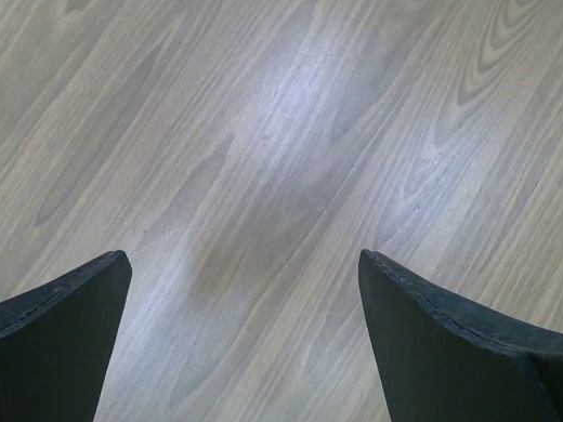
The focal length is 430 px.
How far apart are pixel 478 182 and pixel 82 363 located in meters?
0.289

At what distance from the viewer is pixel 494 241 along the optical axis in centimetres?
31.1

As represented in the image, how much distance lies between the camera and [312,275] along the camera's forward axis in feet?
0.981

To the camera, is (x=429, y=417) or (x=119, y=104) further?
(x=119, y=104)

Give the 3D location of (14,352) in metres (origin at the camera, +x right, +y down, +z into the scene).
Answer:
(-0.051, 0.027, 0.078)

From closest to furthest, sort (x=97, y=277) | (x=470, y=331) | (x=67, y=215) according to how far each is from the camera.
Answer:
1. (x=470, y=331)
2. (x=97, y=277)
3. (x=67, y=215)

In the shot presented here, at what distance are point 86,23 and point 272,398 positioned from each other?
0.982 ft

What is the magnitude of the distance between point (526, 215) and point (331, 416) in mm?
200

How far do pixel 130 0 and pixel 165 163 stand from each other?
0.408 ft

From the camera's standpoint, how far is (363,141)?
0.309 meters

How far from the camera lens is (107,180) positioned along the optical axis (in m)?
0.293

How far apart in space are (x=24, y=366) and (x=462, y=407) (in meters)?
0.084

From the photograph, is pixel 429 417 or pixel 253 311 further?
pixel 253 311

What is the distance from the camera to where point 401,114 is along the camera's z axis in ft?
1.025

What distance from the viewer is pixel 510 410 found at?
6.4 centimetres

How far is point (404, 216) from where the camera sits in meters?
0.307

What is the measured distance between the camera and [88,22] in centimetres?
30.0

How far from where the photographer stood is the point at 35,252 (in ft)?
0.936

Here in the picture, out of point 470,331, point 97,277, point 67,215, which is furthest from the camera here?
point 67,215

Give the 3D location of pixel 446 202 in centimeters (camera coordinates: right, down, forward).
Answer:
(11.8, -0.6, 31.0)

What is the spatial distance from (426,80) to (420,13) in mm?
51

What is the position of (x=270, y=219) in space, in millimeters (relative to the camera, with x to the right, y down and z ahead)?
(-8, 6, 300)

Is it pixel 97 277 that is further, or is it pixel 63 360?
pixel 97 277
